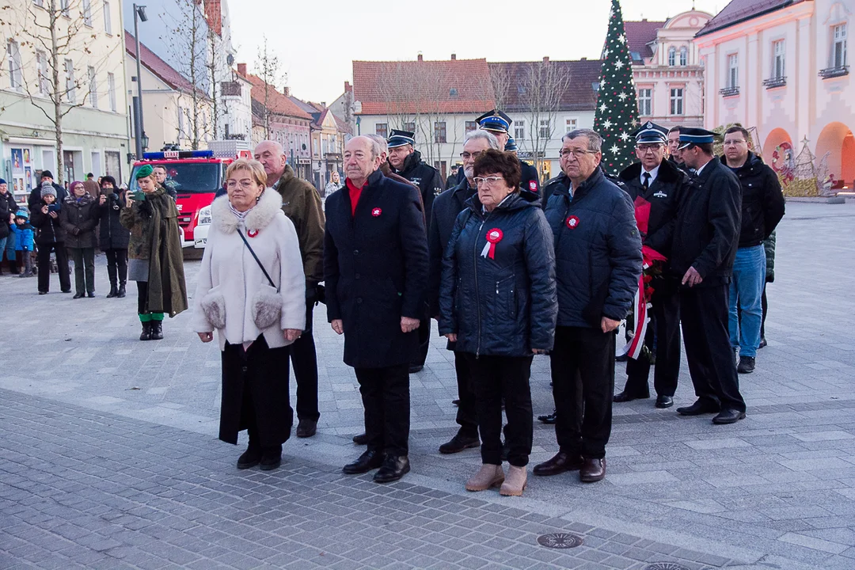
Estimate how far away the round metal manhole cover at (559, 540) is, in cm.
441.4
